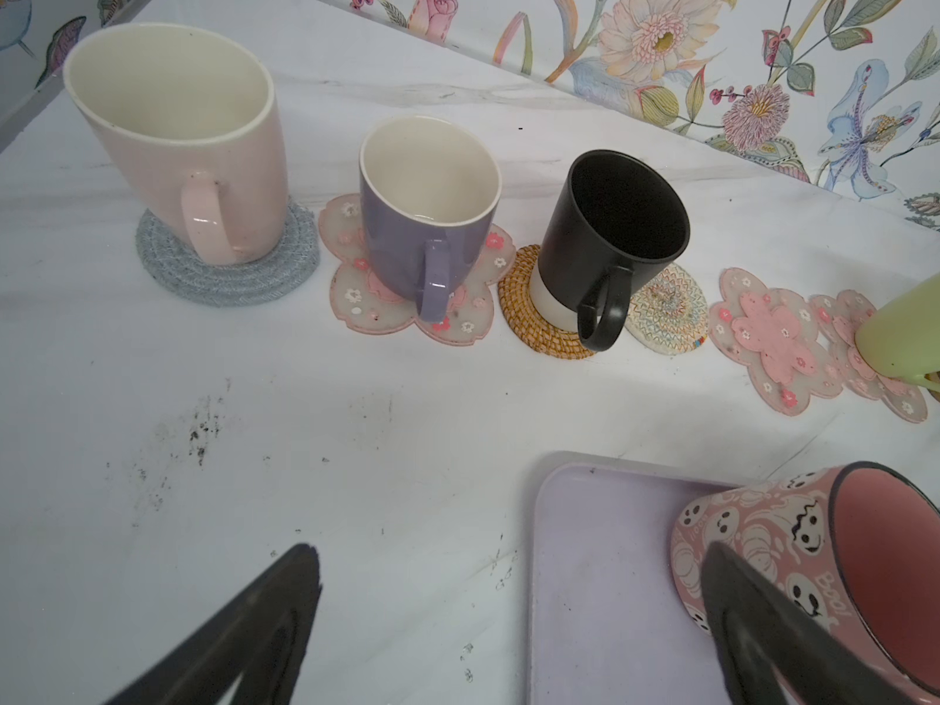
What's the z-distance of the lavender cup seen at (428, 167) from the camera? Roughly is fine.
approx. 0.28 metres
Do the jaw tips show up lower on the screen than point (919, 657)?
no
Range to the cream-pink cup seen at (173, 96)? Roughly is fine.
approx. 0.22 metres
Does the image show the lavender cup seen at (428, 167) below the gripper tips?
no
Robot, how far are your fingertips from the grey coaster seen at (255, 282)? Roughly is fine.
approx. 0.26 metres
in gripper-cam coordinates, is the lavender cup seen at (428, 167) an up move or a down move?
up
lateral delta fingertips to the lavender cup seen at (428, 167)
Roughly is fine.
left by 0.05 metres
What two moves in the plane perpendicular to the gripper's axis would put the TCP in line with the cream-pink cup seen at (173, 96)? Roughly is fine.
left by 0.18 metres, up by 0.10 metres
